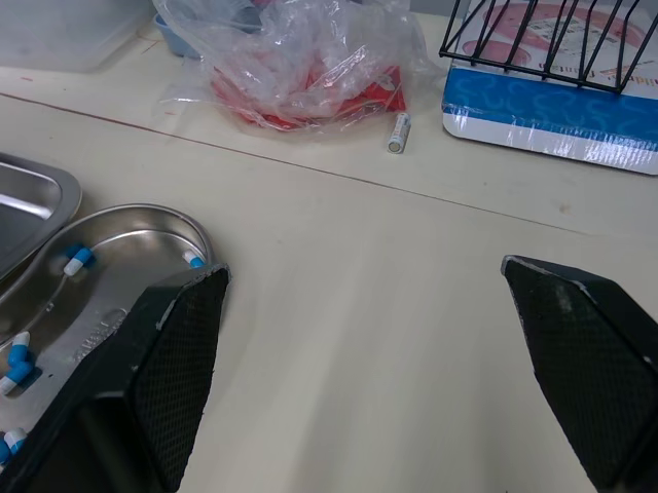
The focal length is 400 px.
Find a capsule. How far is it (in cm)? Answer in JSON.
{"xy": [22, 341], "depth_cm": 21.5}
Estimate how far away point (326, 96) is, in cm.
32.0
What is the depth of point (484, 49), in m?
0.390
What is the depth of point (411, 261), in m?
0.265
